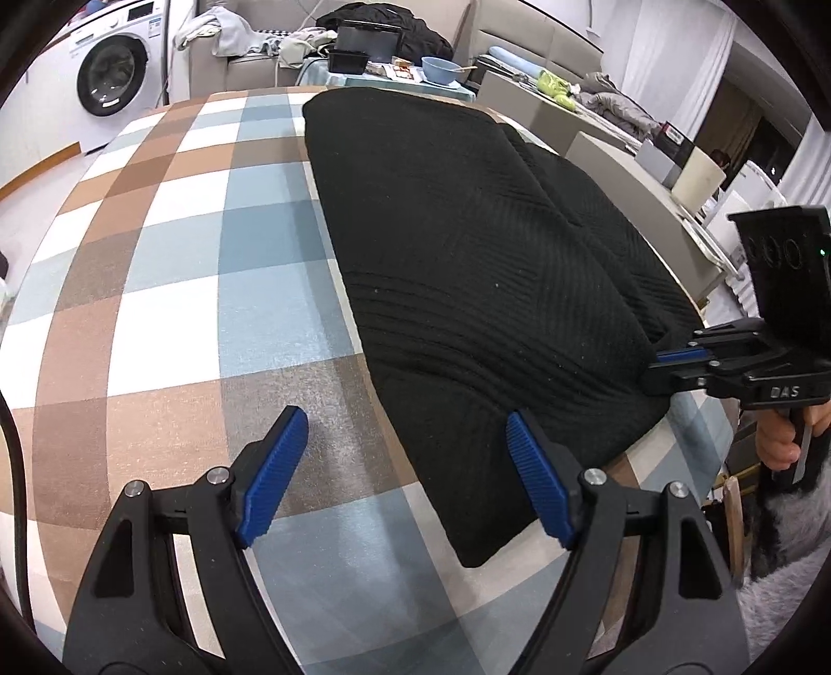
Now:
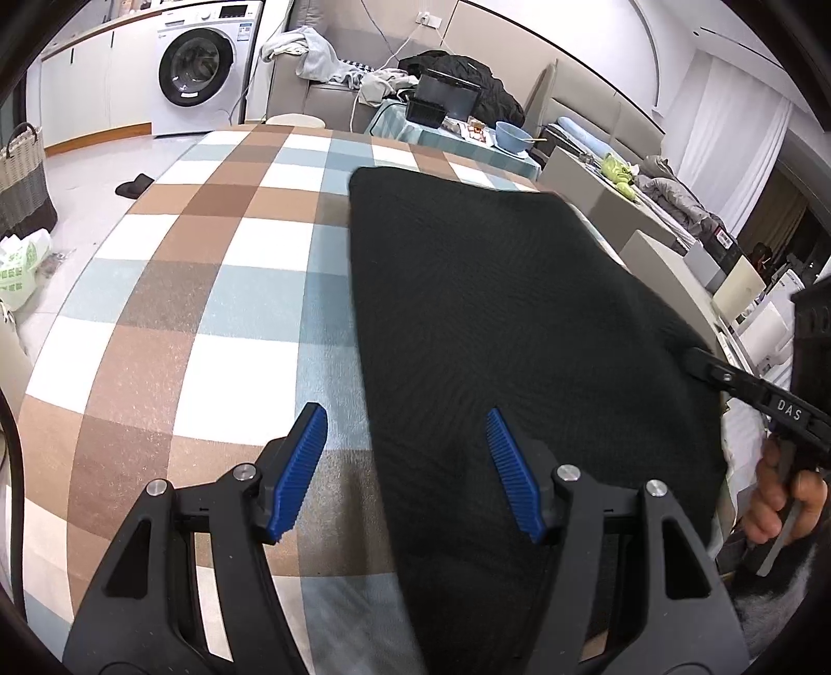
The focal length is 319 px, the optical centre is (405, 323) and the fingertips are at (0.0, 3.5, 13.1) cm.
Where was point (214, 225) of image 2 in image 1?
[135, 196]
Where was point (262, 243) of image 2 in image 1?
[181, 198]
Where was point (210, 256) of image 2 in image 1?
[132, 223]
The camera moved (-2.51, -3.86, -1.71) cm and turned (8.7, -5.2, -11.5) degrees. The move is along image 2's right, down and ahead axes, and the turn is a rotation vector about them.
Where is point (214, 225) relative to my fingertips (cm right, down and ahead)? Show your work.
Match in image 1: (135, 196)
Lens distortion: too large to triangulate
Estimated depth ≈ 26.3 cm
Right of the camera ≈ -18.9 cm
Down from the camera ≈ -9.7 cm
Offset = (right, down, depth) - fingertips = (-18.9, -9.7, 26.3) - (0.0, 3.5, 13.1) = (-18.9, -13.2, 13.2) cm
Between the fingers? no
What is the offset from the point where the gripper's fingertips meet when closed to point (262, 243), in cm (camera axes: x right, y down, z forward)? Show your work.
Match in image 1: (181, 198)
Lens distortion: too large to triangulate
Estimated depth ≈ 26.2 cm
Right of the camera ≈ -13.0 cm
Down from the camera ≈ -7.2 cm
Offset = (right, down, depth) - fingertips = (-13.0, -7.2, 26.2) - (0.0, 3.5, 13.1) = (-13.0, -10.7, 13.1) cm
Between the fingers? no
